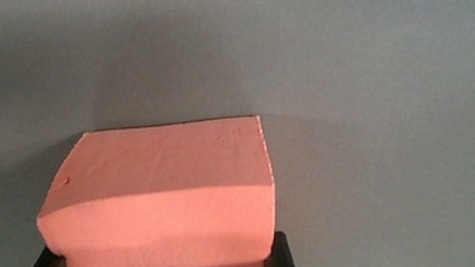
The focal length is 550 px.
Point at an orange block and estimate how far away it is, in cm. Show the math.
Location: (159, 214)
Edge pixels: (67, 263), (265, 256)
Size in the image = sqrt((265 - 67)^2 + (263 - 256)^2) = 198 px
Physical size ≈ 4.9 cm
Depth = focal length * physical size / size in the image = 550 * 4.9 / 198 = 13.6 cm
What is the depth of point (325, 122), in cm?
19.3
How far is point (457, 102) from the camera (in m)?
0.19
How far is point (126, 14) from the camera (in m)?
0.19
